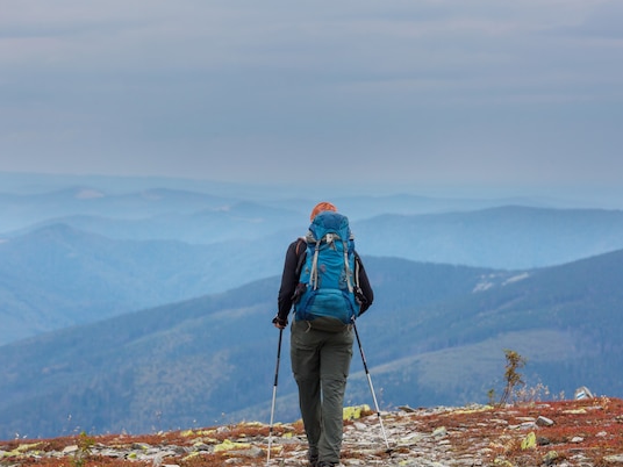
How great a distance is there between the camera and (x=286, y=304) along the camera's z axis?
16255 mm

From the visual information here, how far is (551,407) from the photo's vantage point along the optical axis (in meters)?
23.1

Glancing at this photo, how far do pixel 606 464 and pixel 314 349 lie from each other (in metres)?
4.90

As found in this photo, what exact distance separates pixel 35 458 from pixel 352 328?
7.32 m

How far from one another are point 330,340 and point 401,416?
27.4 ft

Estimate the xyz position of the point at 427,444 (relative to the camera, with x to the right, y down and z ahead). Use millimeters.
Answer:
(2183, 3983, 18886)

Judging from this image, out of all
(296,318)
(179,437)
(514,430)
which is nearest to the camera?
(296,318)

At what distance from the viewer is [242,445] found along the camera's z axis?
64.6 ft

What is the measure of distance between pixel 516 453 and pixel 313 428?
3444mm

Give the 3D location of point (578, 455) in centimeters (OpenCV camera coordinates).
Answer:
(423, 353, 1584)

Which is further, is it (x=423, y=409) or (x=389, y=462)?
(x=423, y=409)

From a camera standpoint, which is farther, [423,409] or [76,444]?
[423,409]

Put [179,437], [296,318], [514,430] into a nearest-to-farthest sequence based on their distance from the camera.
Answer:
[296,318] < [514,430] < [179,437]

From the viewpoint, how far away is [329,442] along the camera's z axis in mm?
16647

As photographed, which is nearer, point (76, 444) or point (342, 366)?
point (342, 366)

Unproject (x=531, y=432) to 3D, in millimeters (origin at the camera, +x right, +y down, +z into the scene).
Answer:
(3910, 3540, 17738)

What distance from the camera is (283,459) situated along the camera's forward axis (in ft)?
58.8

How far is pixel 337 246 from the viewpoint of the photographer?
1604 centimetres

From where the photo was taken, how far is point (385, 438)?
17.9 metres

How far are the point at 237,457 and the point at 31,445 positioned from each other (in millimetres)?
6224

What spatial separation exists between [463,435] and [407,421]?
334cm

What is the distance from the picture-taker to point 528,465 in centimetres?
1562

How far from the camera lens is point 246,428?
23781 mm
